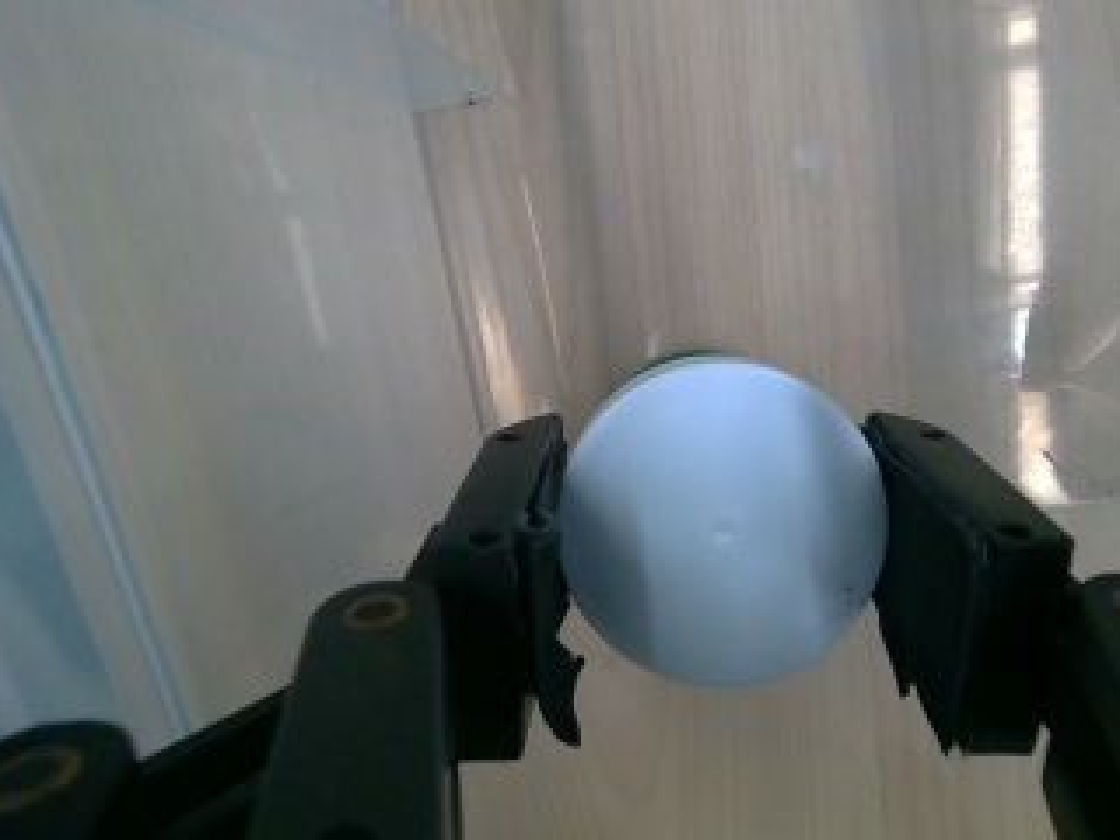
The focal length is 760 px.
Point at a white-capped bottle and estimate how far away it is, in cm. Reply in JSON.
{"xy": [722, 516], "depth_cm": 8.9}
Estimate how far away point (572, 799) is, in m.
0.172
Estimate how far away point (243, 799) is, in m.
0.060
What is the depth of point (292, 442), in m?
0.150
